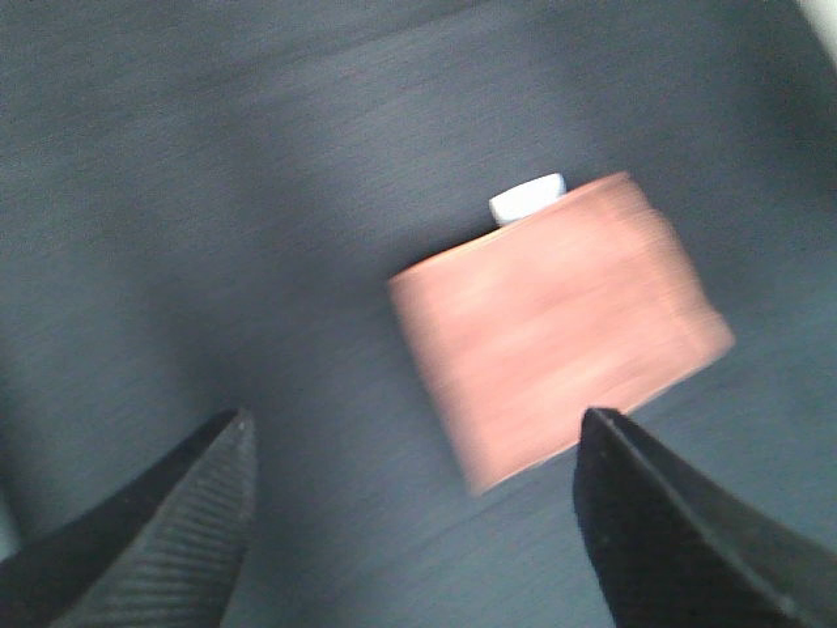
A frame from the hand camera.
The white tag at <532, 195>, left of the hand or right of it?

right

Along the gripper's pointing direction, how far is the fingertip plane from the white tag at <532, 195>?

about 31.2 cm

